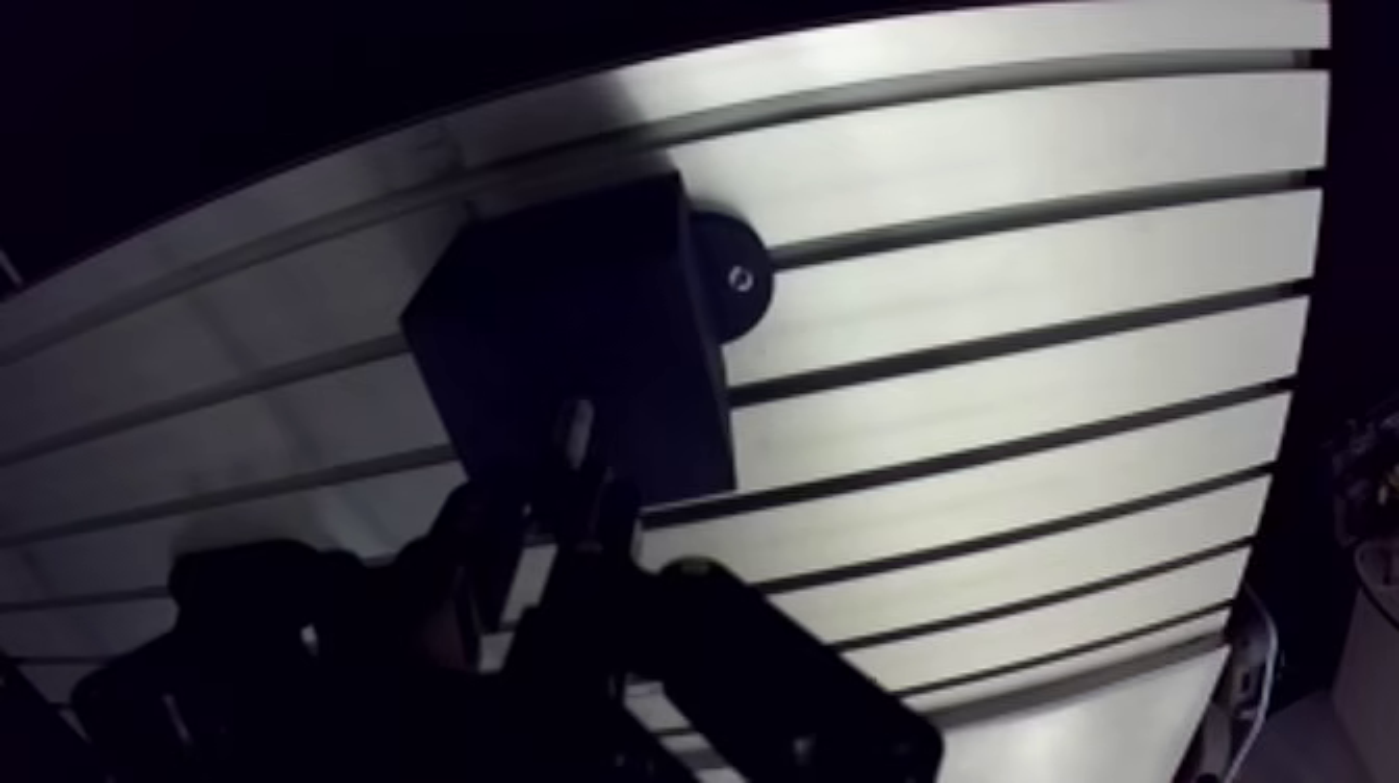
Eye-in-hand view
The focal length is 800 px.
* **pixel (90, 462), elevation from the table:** 0.00 m
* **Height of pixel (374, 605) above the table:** 0.17 m
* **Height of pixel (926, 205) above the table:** 0.00 m
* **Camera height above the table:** 0.25 m
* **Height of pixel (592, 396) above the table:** 0.07 m
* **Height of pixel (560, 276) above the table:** 0.06 m
